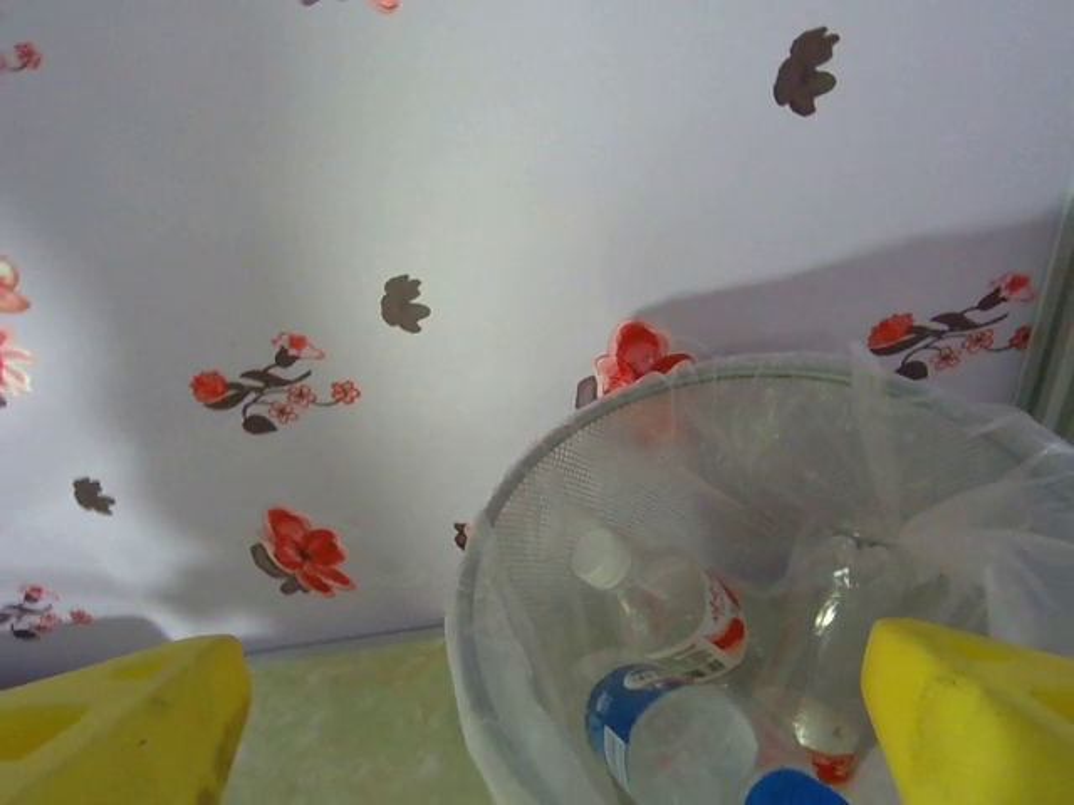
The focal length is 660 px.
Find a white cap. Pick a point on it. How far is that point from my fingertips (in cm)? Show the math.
Where the fingertips would meet: pixel (554, 659), depth ≈ 9.3 cm
White cap: pixel (601, 554), depth ≈ 36.6 cm
Forward = object depth - fingertip depth = 36.6 - 9.3 = 27.3 cm
Right of the fingertips ≈ 3.2 cm
Down from the fingertips ≈ 4.8 cm
Distance = sqrt(forward^2 + right^2 + down^2) = sqrt(27.3^2 + 3.2^2 + 4.8^2) = 27.9 cm
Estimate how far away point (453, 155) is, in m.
0.372
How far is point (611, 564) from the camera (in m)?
0.362
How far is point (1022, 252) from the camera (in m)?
0.405
